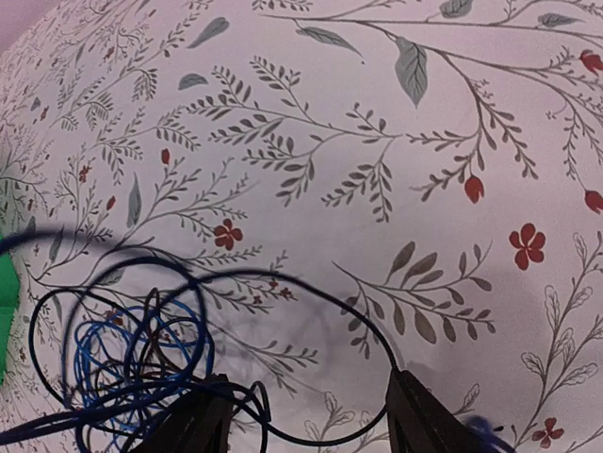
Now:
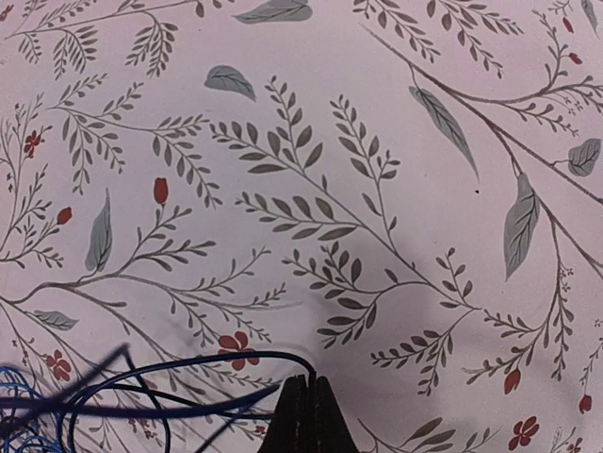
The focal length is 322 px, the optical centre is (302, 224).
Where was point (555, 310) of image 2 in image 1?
[485, 115]
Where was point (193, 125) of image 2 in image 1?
[177, 112]
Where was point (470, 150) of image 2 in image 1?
[349, 43]
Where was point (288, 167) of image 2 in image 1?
[233, 107]
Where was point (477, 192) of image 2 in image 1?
[363, 63]
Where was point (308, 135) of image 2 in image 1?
[241, 85]
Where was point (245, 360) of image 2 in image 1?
[233, 239]
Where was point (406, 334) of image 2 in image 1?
[343, 174]
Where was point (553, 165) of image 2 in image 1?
[427, 21]
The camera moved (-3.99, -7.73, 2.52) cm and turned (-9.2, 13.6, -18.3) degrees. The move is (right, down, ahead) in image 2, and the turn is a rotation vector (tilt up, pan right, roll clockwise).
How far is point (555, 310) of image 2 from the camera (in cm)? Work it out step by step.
In image 1: (485, 115)
Lens distortion: too large to triangulate
Estimated depth ≈ 9.9 cm
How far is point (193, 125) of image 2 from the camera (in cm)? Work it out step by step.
In image 1: (177, 112)
Lens distortion: too large to triangulate
Estimated depth ≈ 11.1 cm
